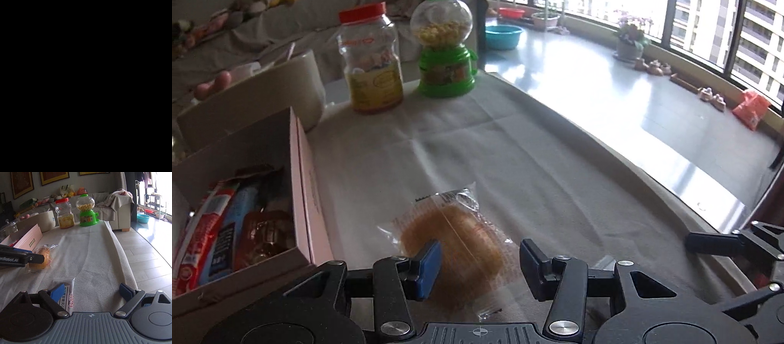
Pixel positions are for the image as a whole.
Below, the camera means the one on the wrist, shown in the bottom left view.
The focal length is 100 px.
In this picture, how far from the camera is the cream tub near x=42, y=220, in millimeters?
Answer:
Around 439 mm
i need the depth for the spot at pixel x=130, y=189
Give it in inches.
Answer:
Around 58.3 in
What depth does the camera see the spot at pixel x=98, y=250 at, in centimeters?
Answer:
Around 25.6 cm
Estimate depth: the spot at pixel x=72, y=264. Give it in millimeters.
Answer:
Around 224 mm
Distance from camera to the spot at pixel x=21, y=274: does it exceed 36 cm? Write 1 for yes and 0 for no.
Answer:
0
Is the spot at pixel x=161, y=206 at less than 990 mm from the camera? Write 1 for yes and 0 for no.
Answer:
0
